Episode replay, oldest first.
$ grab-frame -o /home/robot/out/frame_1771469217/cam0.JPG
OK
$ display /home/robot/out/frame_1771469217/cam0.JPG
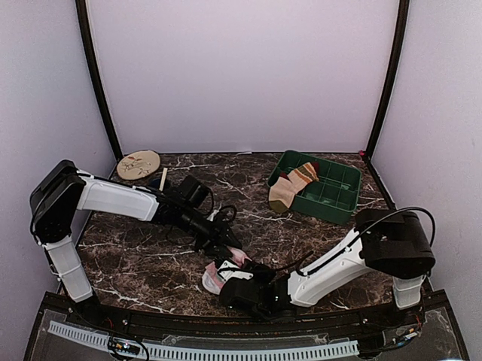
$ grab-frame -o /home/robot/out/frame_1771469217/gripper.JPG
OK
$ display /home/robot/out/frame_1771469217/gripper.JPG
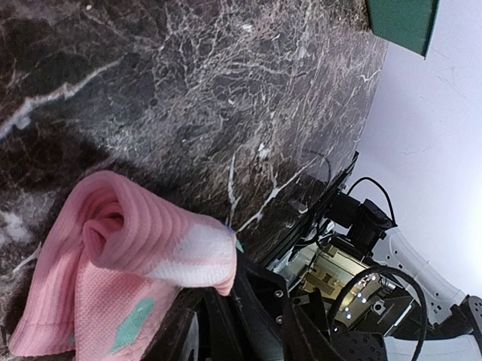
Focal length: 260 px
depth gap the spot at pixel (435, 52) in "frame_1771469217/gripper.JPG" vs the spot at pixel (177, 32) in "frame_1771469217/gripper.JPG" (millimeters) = 327
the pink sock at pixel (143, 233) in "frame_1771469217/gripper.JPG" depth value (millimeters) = 75
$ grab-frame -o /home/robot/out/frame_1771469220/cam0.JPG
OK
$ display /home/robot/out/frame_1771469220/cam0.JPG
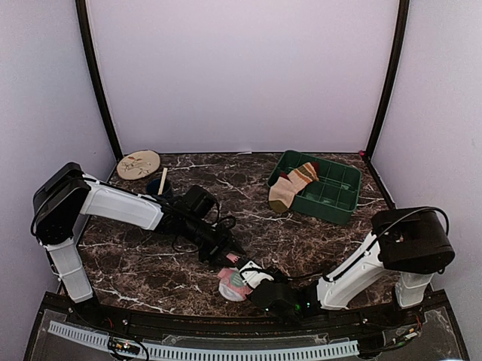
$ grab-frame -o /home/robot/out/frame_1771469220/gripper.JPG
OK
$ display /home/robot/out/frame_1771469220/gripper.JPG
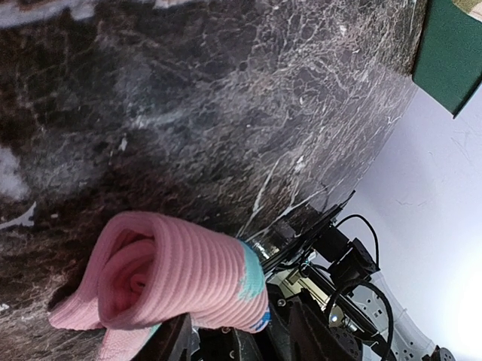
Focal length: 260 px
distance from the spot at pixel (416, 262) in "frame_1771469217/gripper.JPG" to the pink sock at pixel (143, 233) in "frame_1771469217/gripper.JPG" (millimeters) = 455
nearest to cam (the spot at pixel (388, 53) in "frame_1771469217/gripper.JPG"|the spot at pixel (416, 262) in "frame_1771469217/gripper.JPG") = spot at pixel (416, 262) in "frame_1771469217/gripper.JPG"
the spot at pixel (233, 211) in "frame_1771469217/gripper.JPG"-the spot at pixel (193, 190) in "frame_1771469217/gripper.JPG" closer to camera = spot at pixel (193, 190) in "frame_1771469217/gripper.JPG"
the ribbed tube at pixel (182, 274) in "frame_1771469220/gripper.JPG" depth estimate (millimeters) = 73
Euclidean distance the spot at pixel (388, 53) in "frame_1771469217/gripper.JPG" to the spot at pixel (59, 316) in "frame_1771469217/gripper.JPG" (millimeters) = 687
